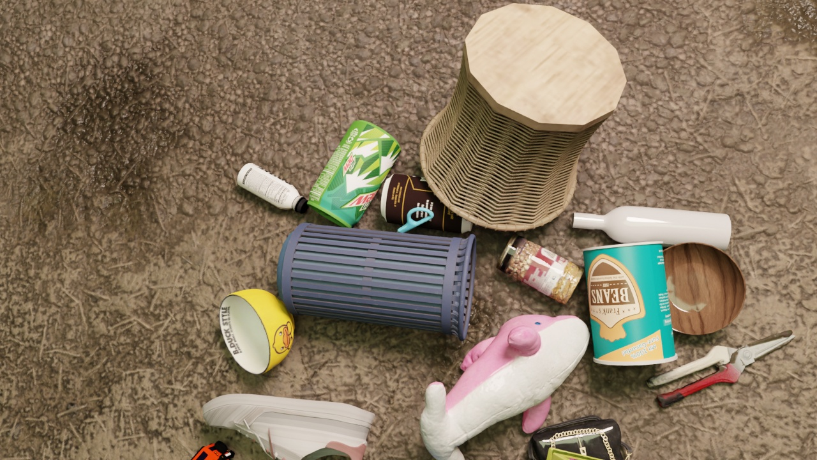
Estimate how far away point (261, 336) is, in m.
0.787
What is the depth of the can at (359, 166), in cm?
85.6
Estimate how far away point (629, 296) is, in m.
0.695
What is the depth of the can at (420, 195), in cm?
83.6
